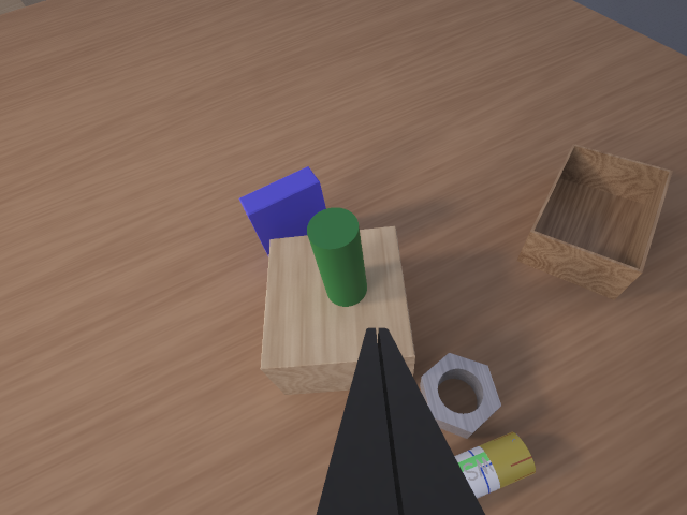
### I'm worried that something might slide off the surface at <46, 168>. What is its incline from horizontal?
0°

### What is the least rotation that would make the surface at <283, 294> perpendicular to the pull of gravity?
0°

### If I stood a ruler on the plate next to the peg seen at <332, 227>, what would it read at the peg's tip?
57 millimetres

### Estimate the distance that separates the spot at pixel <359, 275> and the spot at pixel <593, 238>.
194 millimetres

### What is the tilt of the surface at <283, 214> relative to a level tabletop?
90°

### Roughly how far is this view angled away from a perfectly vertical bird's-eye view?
34°

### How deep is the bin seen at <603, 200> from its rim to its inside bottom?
33 millimetres

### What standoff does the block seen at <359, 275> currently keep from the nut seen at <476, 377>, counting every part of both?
5 millimetres

